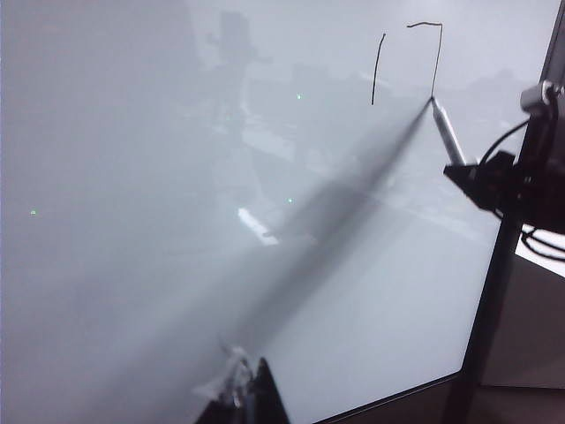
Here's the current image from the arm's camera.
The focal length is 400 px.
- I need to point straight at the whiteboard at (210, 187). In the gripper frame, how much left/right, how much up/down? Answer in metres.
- Move 0.070 m left and 0.087 m down.
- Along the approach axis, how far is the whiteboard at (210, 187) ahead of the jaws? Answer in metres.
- 0.286 m from the fingertips.
